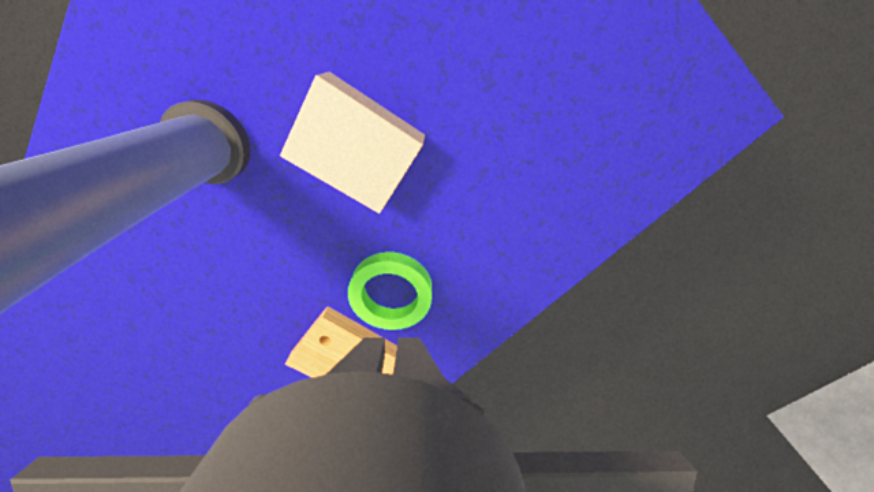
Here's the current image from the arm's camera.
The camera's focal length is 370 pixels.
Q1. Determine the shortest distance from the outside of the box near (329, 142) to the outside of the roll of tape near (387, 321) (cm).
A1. 7.6 centimetres

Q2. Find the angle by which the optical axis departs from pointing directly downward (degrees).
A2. 29 deg

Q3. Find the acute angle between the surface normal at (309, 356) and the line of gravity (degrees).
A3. 0 deg

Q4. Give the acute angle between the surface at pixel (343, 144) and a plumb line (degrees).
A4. 90 deg

